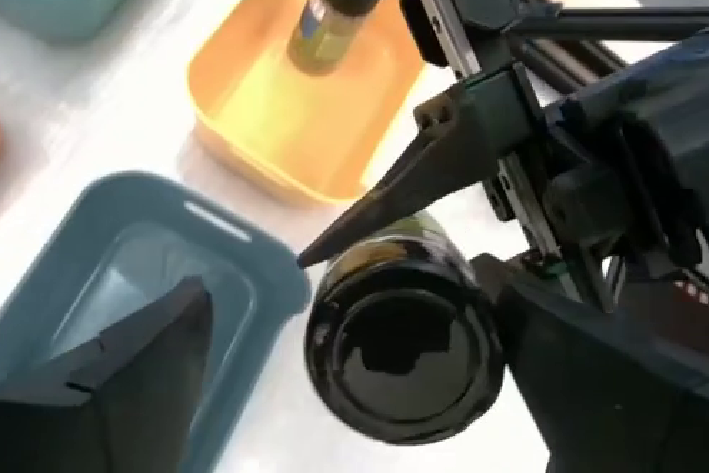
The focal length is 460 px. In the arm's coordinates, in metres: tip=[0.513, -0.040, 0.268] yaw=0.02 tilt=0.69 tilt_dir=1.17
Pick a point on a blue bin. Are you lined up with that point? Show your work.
Blue bin: at (143, 236)
Going straight down, the gripper lands at: (351, 300)
Offset right in the image ≈ -0.055 m
Offset up in the image ≈ 0.065 m
Image right, in the arm's axes = (cos(yaw), sin(yaw)) = (cos(0.02), sin(0.02)) = (1.000, 0.020)
Image up, in the arm's axes = (-sin(yaw), cos(yaw)) = (-0.020, 1.000)
Move = offset right × image right + offset up × image up = -0.055 × (1.000, 0.020) + 0.065 × (-0.020, 1.000) = (-0.056, 0.064) m
Target = tip + move = (0.513, -0.040) + (-0.056, 0.064) = (0.457, 0.024) m
Length of the move = √((-0.056)² + 0.064²) = 0.085 m
Lined up (within 0.02 m)? 0.085 ≥ 0.02, so no
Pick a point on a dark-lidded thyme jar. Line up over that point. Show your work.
Dark-lidded thyme jar: at (405, 359)
Going straight down, the gripper lands at: (351, 300)
Offset right in the image ≈ 0.006 m
Offset up in the image ≈ -0.013 m
Image right, in the arm's axes = (cos(yaw), sin(yaw)) = (cos(0.02), sin(0.02)) = (1.000, 0.020)
Image up, in the arm's axes = (-sin(yaw), cos(yaw)) = (-0.020, 1.000)
Move = offset right × image right + offset up × image up = 0.006 × (1.000, 0.020) + (-0.013) × (-0.020, 1.000) = (0.006, -0.013) m
Target = tip + move = (0.513, -0.040) + (0.006, -0.013) = (0.519, -0.053) m
Length of the move = √(0.006² + (-0.013)²) = 0.014 m
Already lined up (within 0.02 m)? 0.014 < 0.02, so yes
